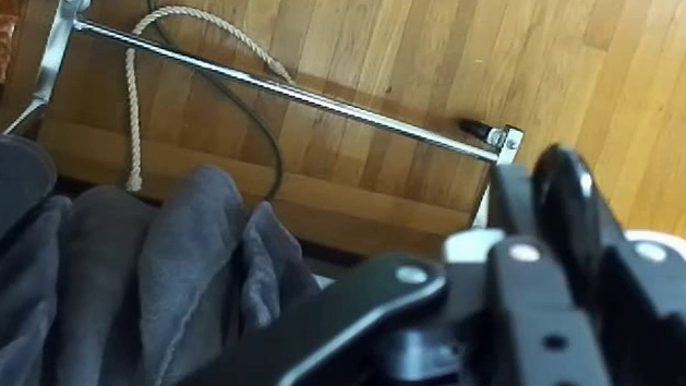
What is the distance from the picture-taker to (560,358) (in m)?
0.10

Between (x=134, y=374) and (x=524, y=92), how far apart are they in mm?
1019

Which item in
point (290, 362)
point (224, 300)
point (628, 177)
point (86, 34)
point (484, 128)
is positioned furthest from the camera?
point (628, 177)

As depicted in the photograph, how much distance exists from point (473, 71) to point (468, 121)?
8.7cm

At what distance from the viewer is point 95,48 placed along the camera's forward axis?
124.3 cm

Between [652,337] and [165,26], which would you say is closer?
[652,337]

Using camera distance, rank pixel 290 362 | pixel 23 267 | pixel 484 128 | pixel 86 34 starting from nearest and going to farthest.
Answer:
pixel 290 362 → pixel 23 267 → pixel 86 34 → pixel 484 128

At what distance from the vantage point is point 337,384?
0.357ft

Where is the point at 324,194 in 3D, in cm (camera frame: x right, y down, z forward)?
(-3.0, 0.2, 138.2)

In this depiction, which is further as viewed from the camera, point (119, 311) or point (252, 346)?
point (119, 311)

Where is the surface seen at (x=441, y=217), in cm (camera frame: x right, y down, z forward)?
(17.7, 4.3, 143.1)

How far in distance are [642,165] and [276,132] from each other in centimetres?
68.9

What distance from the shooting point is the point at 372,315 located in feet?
0.37

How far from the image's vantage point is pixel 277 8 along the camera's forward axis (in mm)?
1274

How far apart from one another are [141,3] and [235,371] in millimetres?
1216

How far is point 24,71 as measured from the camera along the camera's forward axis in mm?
1241

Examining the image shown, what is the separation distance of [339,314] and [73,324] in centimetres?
46.3

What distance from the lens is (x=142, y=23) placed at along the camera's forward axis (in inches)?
48.54

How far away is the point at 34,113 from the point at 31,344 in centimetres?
69.5

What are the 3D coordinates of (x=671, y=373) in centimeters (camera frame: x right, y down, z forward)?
(4.4, 2.4, 10.8)

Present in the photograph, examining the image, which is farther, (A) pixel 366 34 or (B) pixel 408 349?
(A) pixel 366 34

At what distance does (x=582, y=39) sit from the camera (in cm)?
137.6

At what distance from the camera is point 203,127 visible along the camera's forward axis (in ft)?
4.31
